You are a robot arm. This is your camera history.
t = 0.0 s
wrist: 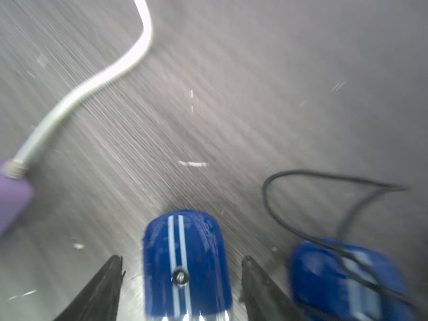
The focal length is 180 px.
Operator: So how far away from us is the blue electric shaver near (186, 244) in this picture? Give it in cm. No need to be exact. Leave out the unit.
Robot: 11
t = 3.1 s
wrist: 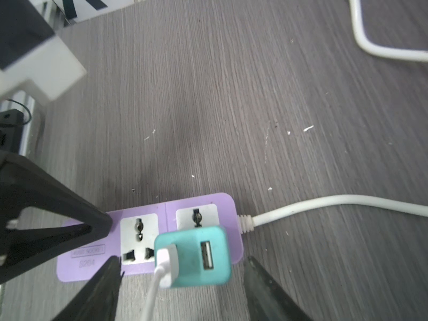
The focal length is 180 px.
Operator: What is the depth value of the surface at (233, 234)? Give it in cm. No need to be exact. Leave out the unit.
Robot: 13
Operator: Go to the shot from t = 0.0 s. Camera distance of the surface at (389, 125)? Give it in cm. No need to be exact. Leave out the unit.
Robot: 15
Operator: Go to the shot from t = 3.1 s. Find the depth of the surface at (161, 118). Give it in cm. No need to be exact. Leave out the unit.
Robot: 20
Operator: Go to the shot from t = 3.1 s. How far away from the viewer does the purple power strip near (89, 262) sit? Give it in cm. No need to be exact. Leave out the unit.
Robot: 13
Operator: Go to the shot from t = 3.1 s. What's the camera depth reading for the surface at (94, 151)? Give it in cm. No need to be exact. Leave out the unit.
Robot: 19
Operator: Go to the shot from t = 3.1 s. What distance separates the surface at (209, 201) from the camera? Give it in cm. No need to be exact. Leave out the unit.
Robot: 14
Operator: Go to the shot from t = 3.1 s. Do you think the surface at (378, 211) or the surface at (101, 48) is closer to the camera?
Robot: surface at (378, 211)
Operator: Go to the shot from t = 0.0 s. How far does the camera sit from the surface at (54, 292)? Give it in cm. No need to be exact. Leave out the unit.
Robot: 13
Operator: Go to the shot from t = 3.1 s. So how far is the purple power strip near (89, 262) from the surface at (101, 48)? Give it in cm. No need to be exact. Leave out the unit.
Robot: 26
